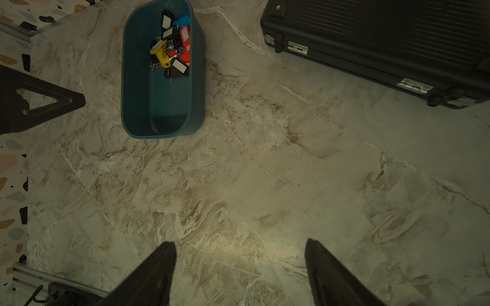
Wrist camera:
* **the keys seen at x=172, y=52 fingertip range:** 15.8 inches
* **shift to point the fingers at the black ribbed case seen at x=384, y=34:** 6.8 inches right; 4.5 inches up
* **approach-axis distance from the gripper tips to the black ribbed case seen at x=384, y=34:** 7.4 inches
